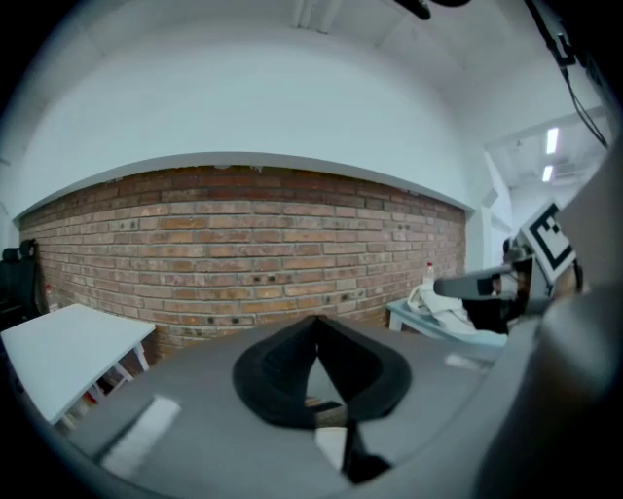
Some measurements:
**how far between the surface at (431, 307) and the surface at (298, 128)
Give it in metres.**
About 0.911 m.

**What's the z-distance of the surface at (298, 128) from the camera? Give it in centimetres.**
About 47.0 cm.

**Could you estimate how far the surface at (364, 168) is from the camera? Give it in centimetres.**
About 55.4 cm.

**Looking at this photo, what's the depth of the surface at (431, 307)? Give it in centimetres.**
About 50.2 cm.

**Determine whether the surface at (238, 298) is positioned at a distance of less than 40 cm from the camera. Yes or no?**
No.

